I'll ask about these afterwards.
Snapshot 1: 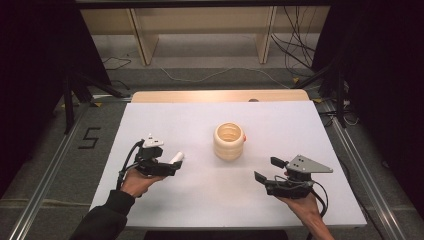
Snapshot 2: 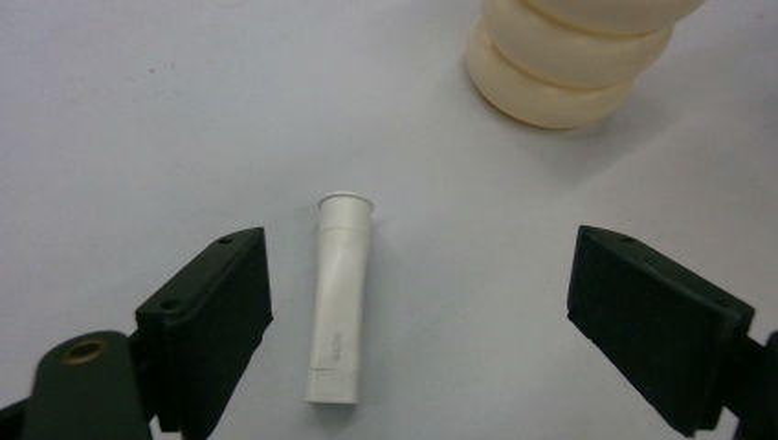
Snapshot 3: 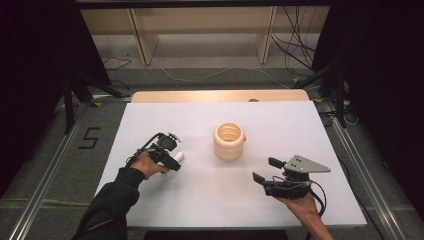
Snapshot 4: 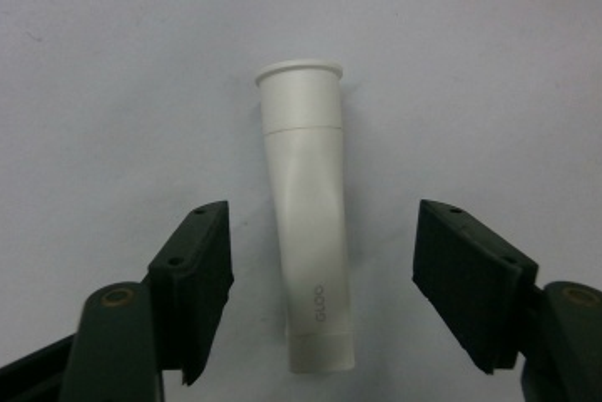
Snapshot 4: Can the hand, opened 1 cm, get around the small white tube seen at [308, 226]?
No.

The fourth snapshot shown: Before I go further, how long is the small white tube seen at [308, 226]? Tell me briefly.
It's 9.3 cm long.

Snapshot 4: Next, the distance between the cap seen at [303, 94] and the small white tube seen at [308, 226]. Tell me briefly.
It comes to 3.9 cm.

